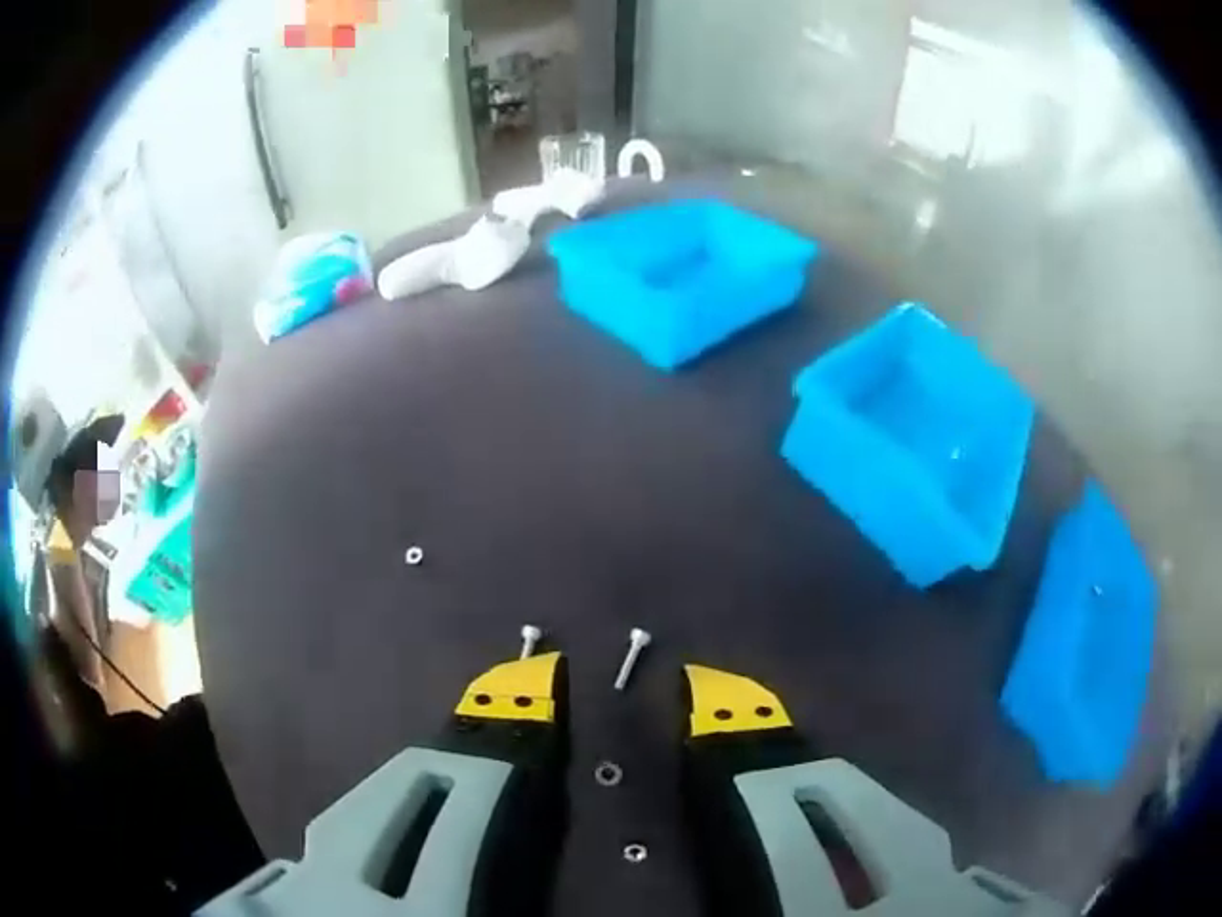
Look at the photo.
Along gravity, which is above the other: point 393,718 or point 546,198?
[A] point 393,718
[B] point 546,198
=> B
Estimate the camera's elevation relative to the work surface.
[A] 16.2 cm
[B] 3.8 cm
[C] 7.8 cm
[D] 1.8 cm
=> A
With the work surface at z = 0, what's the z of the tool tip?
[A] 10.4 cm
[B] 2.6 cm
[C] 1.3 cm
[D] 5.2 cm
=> B
